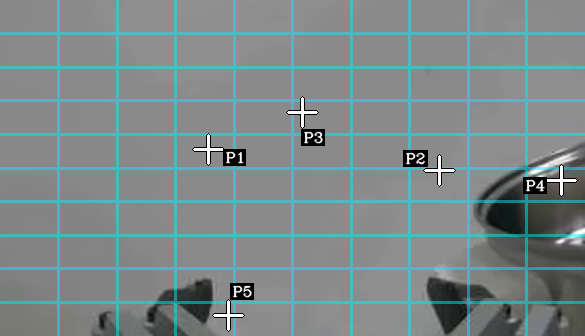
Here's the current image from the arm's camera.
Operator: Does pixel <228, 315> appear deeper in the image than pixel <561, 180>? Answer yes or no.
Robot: yes
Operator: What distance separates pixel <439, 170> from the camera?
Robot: 658 millimeters
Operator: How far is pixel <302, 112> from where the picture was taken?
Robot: 649 millimeters
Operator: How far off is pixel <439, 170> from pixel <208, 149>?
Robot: 281 millimeters
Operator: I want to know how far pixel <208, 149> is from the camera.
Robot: 656 millimeters
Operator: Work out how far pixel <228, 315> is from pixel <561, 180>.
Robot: 422 millimeters
